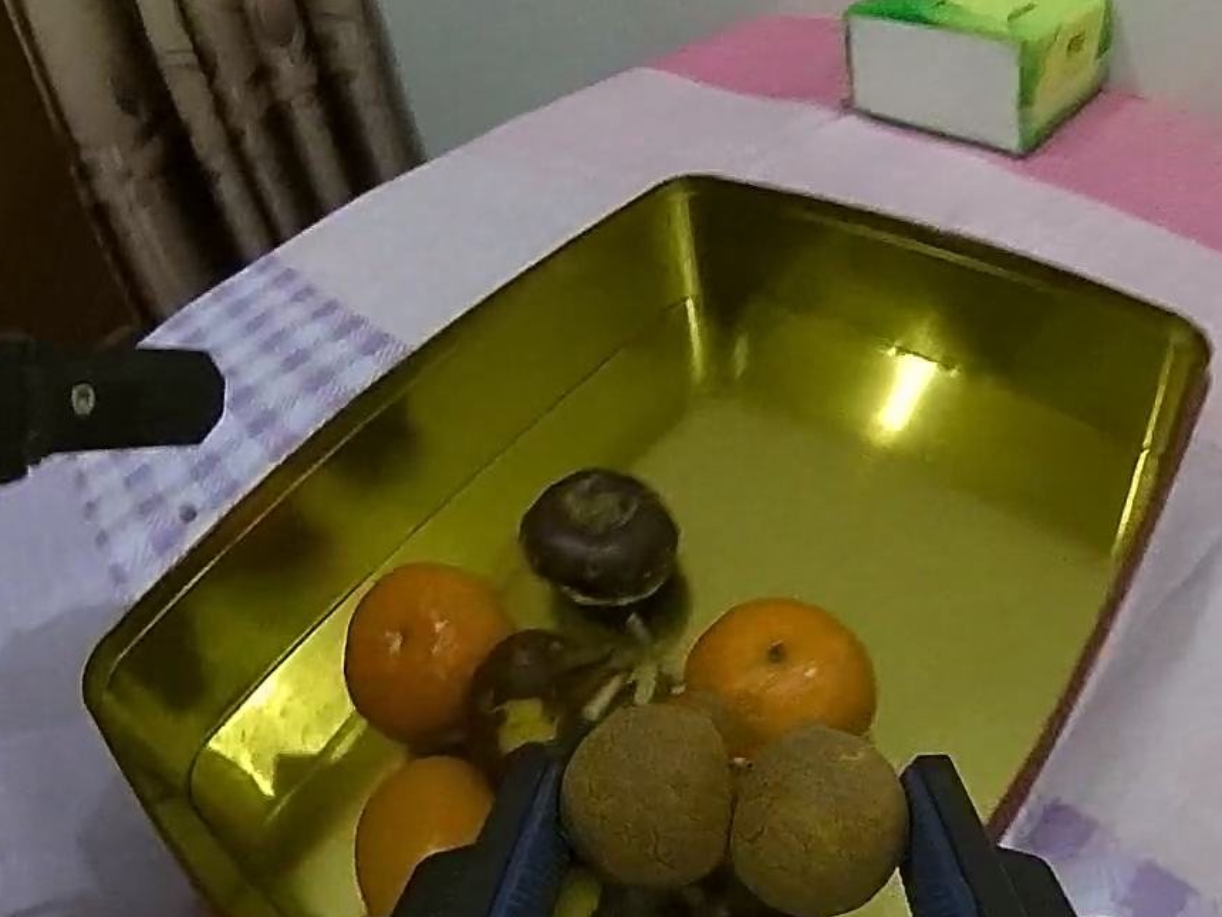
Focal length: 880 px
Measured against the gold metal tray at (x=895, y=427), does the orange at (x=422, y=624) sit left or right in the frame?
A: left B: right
A
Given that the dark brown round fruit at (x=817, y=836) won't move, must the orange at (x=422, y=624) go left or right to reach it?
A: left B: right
B
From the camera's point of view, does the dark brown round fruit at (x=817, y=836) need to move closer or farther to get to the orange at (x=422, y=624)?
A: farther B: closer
A
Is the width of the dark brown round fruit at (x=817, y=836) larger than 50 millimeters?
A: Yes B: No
B
